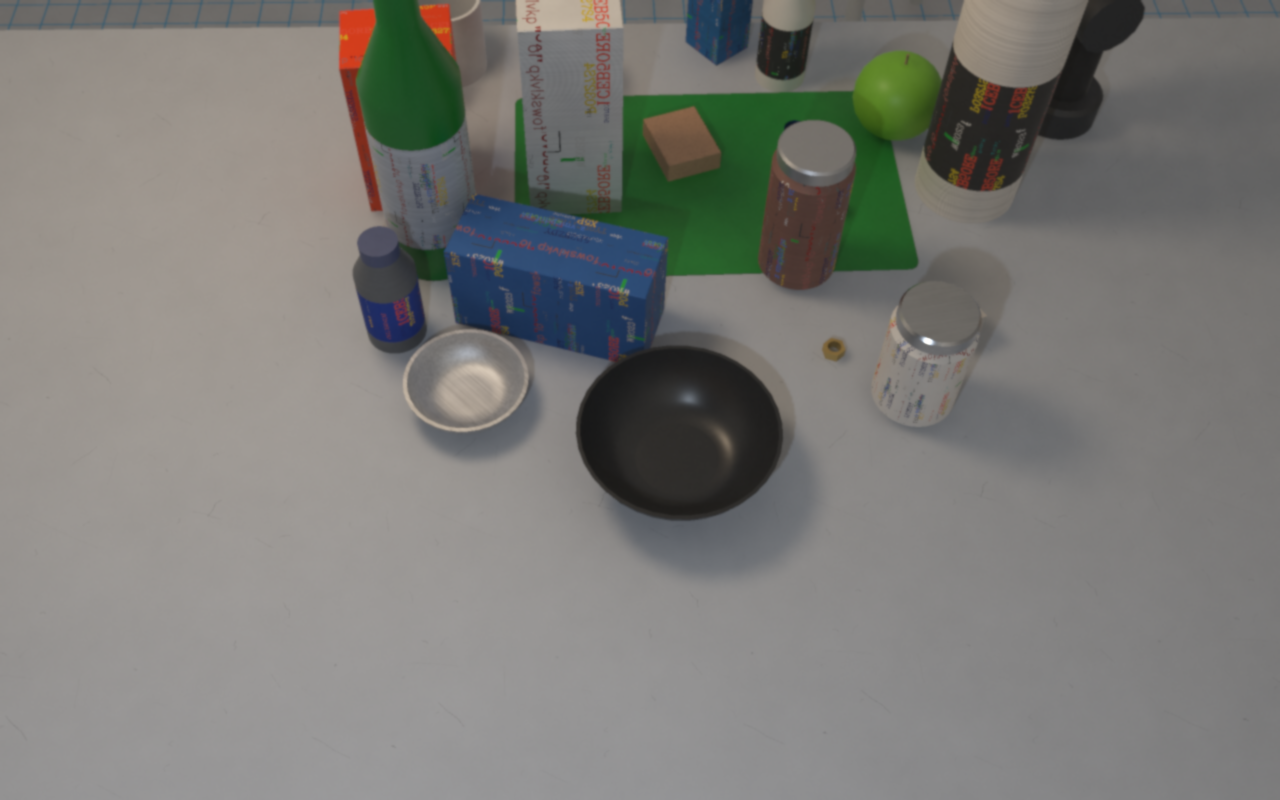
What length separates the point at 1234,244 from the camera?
43.57 inches

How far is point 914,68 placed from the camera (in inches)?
43.93

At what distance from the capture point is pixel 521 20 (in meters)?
0.949

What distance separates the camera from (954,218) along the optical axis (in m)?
1.113

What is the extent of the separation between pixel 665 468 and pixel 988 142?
37.7 cm

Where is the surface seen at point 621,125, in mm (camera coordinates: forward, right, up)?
(1028, -15, 221)

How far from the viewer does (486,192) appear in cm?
112.4

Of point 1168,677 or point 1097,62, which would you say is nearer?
point 1168,677

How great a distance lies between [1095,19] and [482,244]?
0.542 metres

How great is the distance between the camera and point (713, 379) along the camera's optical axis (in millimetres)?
982

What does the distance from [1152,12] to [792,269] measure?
1.821 metres

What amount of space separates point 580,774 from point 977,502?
35.7 cm

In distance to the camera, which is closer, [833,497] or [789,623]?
[789,623]

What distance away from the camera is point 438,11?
3.332 feet

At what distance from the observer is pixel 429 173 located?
3.163 feet

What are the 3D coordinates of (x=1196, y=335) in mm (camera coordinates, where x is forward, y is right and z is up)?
(1050, 457, 53)

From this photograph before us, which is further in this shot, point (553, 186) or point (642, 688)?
point (553, 186)
